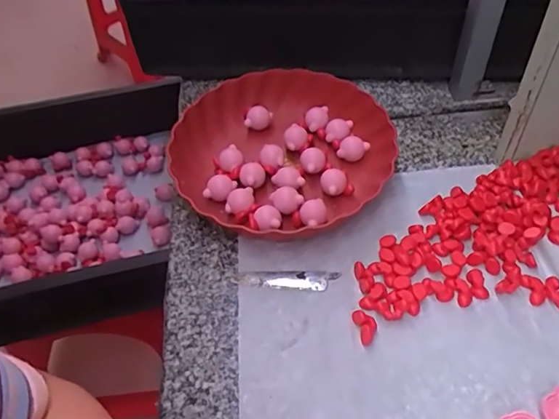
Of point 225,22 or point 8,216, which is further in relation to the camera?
point 8,216

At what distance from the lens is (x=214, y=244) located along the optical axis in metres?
0.511

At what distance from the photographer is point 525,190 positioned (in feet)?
1.636

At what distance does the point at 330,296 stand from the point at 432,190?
0.180 meters

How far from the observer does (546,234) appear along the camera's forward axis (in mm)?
468

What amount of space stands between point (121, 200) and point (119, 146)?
0.154 meters

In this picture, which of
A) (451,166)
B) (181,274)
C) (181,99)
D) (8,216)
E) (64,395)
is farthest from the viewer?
(8,216)

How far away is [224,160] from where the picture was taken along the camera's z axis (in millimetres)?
559

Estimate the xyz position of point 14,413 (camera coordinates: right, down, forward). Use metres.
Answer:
(-0.155, 0.120, 0.293)

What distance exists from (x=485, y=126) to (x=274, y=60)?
0.997 ft

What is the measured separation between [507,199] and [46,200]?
0.736 m

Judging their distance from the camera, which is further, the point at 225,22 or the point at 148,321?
the point at 148,321

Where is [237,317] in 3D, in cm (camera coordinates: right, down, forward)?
(-3.9, 10.1, 45.5)

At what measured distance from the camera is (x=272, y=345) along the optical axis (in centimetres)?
43.4

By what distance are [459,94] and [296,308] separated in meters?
0.365

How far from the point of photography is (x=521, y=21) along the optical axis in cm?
57.0

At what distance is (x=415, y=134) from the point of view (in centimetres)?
59.8

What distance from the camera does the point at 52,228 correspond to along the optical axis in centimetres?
79.2

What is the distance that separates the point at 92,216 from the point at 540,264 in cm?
68.3

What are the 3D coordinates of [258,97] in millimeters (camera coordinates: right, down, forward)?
(-25, -139, 607)

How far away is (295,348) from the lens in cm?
43.1

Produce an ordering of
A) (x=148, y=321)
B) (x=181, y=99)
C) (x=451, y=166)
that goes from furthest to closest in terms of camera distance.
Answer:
(x=148, y=321) → (x=181, y=99) → (x=451, y=166)

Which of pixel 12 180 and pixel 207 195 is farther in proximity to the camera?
pixel 12 180
